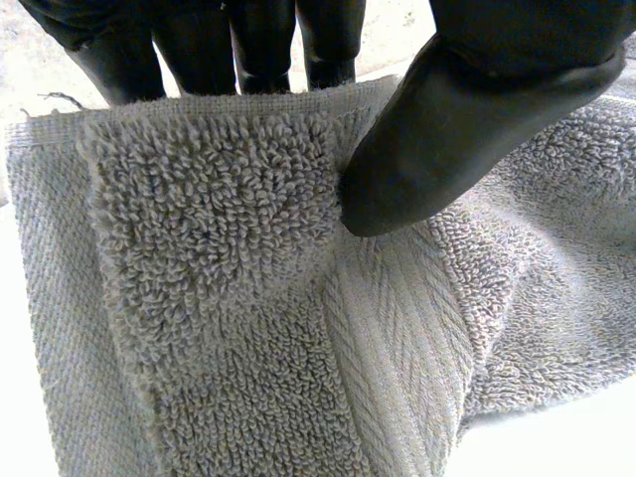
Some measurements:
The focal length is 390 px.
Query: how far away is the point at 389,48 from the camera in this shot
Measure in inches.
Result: It's roughly 28.9 in from the lens.
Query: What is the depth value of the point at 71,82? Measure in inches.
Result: Approximately 22.3 in.
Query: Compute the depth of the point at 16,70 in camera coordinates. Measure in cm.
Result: 53.8 cm from the camera.
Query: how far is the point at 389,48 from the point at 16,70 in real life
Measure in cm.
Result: The distance is about 60.1 cm.
